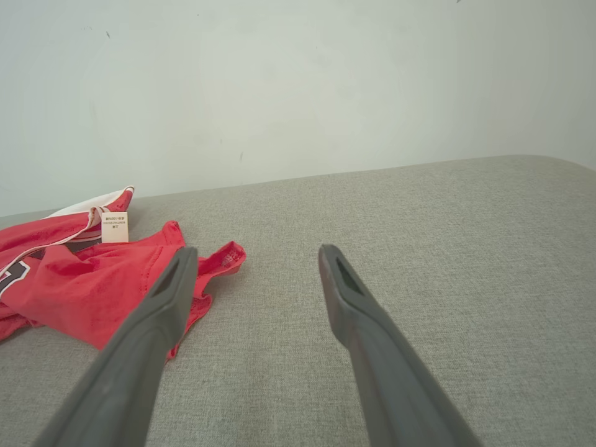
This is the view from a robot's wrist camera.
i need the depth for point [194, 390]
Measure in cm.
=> 17.2 centimetres
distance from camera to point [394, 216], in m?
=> 0.309 metres
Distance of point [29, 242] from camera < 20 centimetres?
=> nope
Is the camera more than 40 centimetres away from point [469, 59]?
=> yep
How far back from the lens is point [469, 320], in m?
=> 0.198 metres
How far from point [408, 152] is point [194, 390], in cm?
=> 54.7 centimetres
